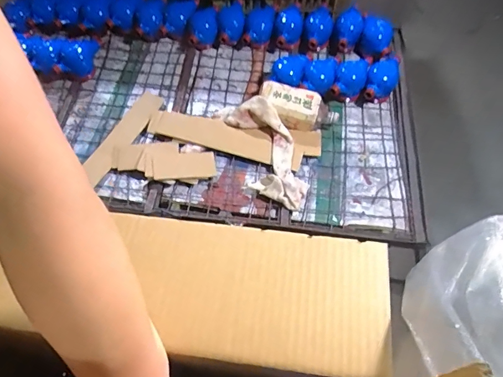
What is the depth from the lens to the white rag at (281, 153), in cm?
94.5
